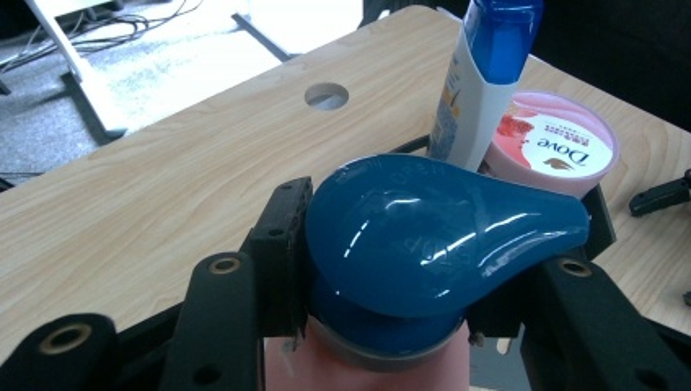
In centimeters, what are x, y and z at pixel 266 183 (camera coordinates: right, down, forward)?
(-7.2, -1.2, 32.3)

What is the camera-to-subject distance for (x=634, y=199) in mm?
290

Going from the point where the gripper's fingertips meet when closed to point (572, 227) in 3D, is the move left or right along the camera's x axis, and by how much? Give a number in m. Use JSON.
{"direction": "right", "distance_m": 0.038}

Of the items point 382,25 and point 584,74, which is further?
point 584,74

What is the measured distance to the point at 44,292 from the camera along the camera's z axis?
0.853 feet

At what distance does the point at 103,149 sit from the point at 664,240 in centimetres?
51.4

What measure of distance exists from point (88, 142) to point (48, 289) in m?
1.159

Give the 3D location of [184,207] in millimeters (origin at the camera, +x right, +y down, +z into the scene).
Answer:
(-140, 10, 307)

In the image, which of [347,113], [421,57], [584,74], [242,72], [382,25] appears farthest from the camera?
[242,72]

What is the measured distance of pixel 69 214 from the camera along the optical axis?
0.302 metres

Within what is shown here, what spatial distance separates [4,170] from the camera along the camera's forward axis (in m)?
1.119

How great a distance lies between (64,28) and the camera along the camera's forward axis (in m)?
1.514

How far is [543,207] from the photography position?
0.245 ft

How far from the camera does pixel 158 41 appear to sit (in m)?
1.542

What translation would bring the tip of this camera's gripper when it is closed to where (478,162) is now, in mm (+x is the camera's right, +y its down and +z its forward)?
(84, -31, 135)

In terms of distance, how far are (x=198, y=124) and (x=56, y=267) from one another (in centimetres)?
17.7

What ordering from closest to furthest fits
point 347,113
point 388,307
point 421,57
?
point 388,307 → point 347,113 → point 421,57

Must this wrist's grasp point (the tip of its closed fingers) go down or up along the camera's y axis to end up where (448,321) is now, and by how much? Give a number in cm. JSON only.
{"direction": "down", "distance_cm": 2.1}

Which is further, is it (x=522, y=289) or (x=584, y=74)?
(x=584, y=74)

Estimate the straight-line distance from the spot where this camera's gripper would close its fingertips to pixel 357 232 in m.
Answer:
0.044

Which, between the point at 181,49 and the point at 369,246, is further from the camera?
the point at 181,49

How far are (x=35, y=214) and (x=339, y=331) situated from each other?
347 mm

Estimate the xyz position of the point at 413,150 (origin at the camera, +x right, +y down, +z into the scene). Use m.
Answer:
(0.059, -0.040, 0.310)

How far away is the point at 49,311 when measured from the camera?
25.1cm

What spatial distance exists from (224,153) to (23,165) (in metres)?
1.211

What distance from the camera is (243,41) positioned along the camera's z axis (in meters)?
1.543

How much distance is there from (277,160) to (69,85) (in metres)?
1.502
